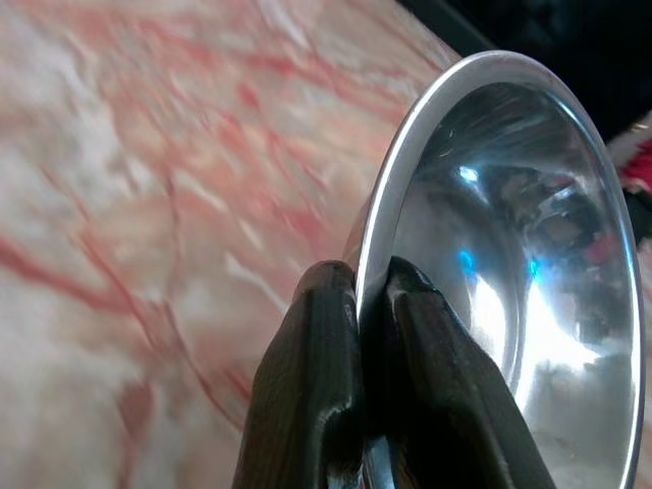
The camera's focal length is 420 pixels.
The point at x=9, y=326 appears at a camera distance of 0.164 m.
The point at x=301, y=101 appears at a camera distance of 0.361 m.
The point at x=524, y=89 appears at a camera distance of 0.124 m.
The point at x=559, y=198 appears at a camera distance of 0.169 m.
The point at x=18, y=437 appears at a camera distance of 0.148 m.
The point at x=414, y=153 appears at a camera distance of 0.087 m.
